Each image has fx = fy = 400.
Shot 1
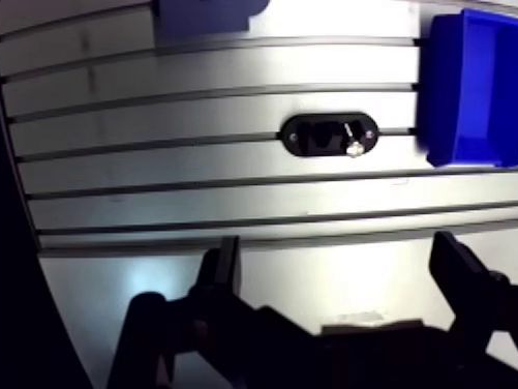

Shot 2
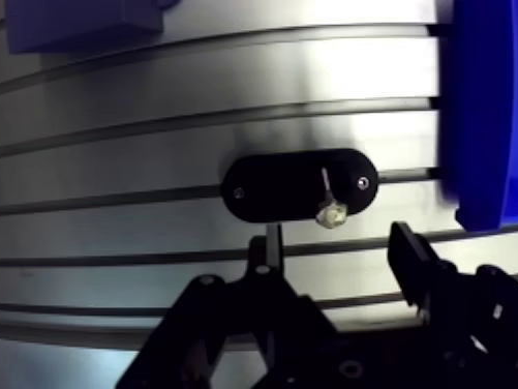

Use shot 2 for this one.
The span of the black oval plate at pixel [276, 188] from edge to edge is 5 cm.
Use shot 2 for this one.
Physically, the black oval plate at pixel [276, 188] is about 10 cm in length.
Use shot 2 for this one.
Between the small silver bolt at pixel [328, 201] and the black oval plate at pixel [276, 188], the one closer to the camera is the small silver bolt.
